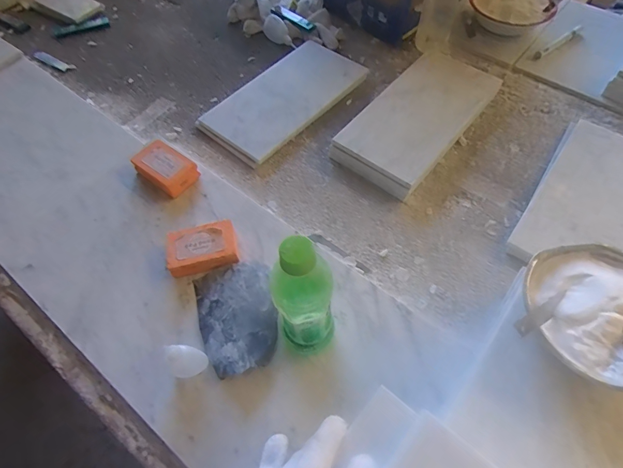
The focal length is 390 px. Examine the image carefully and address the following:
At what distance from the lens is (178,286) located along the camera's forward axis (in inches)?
20.71

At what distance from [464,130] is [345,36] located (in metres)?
0.319

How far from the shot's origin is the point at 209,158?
0.652 metres

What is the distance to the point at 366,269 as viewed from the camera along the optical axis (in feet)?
1.800

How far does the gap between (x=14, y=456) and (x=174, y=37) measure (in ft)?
4.530

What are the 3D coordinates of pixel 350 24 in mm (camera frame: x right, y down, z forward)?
(80, -427, 798)

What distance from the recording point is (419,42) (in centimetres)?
76.6

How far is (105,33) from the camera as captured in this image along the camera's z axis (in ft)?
2.525

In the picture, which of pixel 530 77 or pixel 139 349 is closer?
pixel 139 349

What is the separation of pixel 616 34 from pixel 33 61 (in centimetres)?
115.9

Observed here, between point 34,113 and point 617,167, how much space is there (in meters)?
0.982

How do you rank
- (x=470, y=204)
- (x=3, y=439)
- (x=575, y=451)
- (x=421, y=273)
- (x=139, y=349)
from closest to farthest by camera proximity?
(x=575, y=451) → (x=139, y=349) → (x=421, y=273) → (x=470, y=204) → (x=3, y=439)

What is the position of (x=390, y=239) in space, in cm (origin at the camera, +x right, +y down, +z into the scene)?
(11.5, 0.9, 57.0)

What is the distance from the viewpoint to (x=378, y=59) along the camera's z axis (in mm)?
772

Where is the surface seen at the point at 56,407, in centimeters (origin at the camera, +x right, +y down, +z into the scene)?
(-83.4, 56.6, 127.9)

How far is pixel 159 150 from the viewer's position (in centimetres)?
59.5

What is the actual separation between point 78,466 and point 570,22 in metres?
1.649

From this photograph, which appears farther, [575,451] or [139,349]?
[139,349]

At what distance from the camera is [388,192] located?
0.612 meters

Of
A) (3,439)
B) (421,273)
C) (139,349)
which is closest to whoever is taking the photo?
(139,349)

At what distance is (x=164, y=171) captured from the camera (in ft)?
1.920

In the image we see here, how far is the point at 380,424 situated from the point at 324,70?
0.604 m

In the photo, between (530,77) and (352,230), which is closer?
(352,230)
